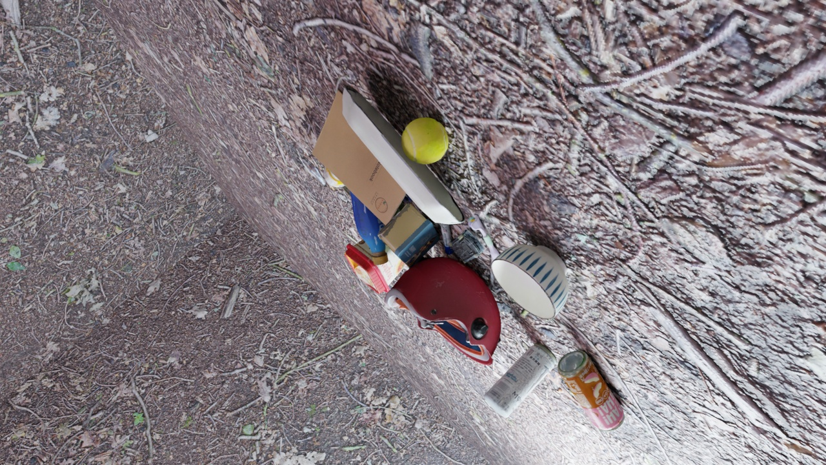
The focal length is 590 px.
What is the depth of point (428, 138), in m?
0.795
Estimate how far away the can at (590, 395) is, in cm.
100.9
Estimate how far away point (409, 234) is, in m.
1.054
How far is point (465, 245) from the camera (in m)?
1.009
